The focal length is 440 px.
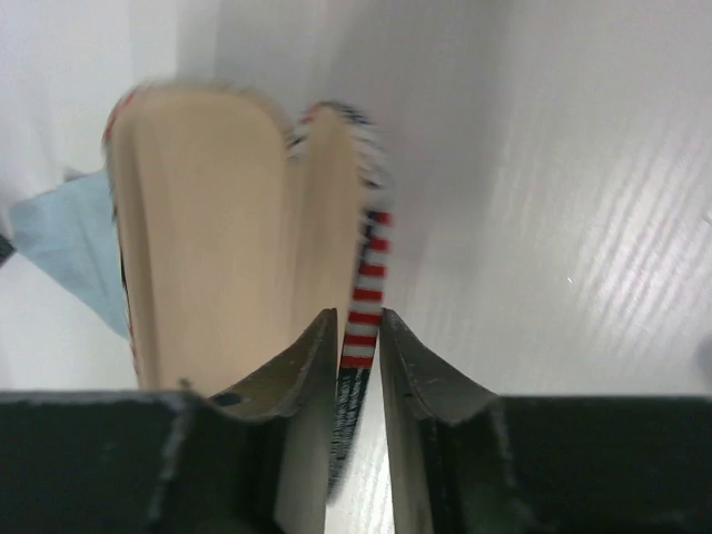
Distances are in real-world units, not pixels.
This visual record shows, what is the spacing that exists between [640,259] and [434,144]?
0.261 feet

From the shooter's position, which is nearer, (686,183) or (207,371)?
(686,183)

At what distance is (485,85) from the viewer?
0.468 ft

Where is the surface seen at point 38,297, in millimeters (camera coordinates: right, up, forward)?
(-198, -17, 264)

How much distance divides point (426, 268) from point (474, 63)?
0.243 feet

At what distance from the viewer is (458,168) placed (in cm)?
15.4

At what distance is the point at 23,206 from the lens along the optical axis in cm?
24.1

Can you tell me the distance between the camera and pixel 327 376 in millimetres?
105

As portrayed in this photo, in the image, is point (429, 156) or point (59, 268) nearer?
point (429, 156)

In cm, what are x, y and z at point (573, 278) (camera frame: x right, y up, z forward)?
(7.5, -0.3, 15.3)

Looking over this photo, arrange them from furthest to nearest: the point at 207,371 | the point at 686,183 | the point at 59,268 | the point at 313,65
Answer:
the point at 59,268 > the point at 207,371 > the point at 313,65 > the point at 686,183

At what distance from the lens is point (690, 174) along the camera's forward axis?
13.1 cm

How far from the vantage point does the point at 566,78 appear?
0.134 meters

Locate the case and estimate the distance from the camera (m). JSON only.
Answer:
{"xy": [213, 223], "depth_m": 0.178}

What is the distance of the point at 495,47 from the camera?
13.8 centimetres

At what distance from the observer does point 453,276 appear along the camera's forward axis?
0.168 m

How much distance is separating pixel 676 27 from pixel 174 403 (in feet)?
0.514

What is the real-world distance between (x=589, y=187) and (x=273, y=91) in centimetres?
12.0
